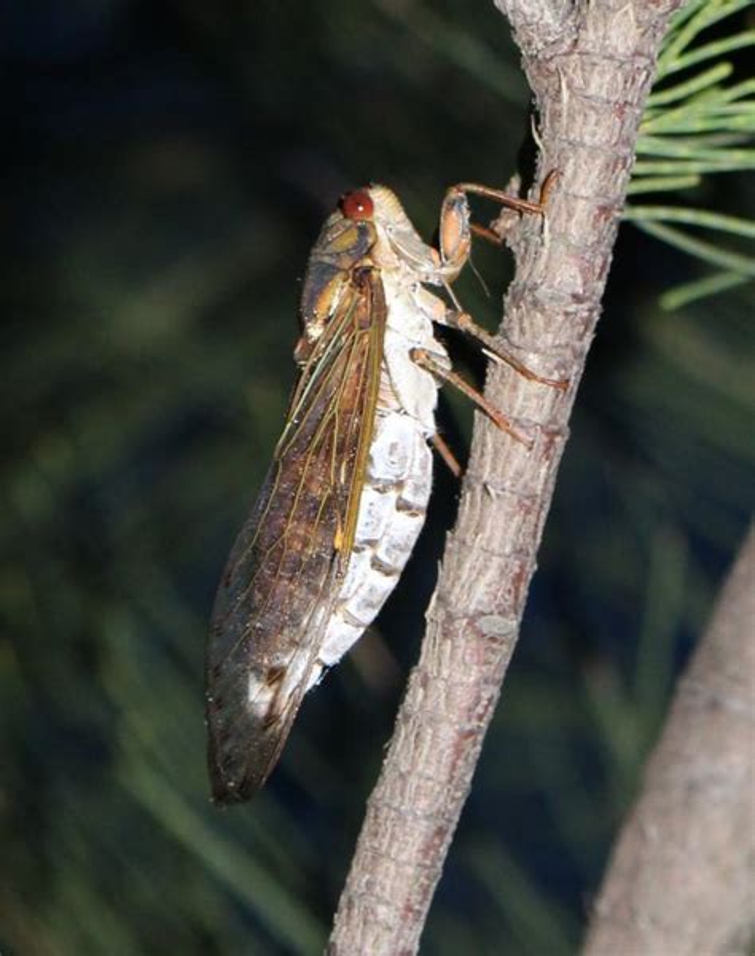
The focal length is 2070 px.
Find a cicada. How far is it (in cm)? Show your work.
Position in the image: (341, 470)
Edge pixels: (226, 800), (451, 188)
Apparent size = √((451 − 226)² + (800 − 188)²) = 652 px
Real size ≈ 3.4 cm
Depth = focal length × real size / apparent size = 2070 × 3.4 / 652 = 10.8 cm
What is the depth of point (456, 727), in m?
0.085
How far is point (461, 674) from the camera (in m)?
0.085
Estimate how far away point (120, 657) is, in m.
0.105
